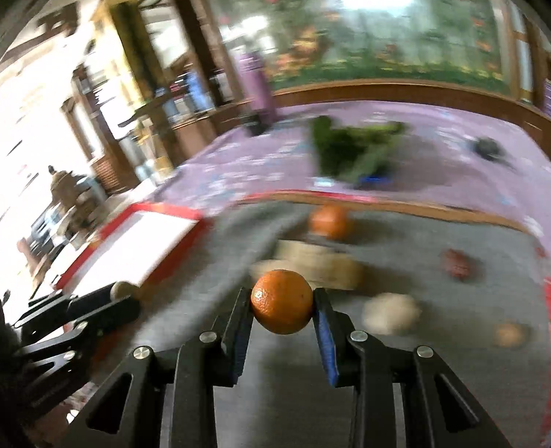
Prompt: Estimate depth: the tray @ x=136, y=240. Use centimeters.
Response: ~33.4cm

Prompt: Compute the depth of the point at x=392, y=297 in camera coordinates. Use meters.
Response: ~0.138m

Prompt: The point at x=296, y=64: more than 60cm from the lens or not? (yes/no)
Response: yes

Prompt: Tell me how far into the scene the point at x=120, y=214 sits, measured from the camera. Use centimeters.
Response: ~39.9cm

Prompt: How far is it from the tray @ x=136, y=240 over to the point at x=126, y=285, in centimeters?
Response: ~21.5cm

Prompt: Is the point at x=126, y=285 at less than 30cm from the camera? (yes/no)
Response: yes

